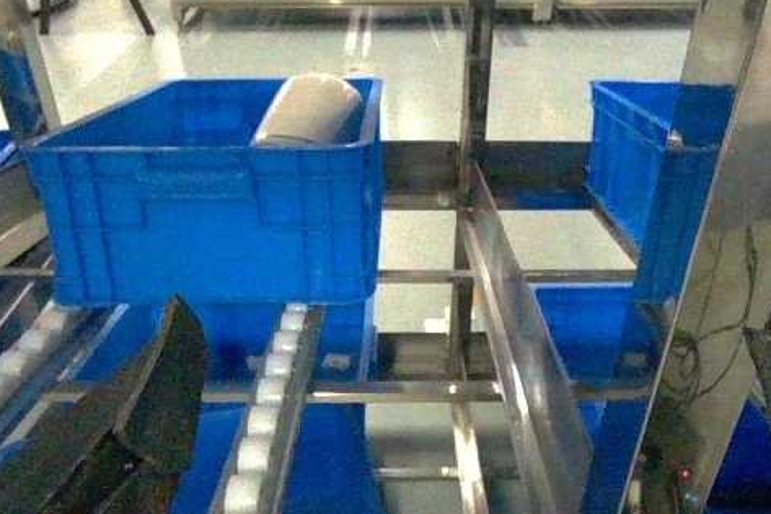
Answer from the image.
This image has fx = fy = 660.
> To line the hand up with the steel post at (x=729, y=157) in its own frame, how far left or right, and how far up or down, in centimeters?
8.2 to the right / 2.3 down
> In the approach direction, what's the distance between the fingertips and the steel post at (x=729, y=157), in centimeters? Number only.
10.0
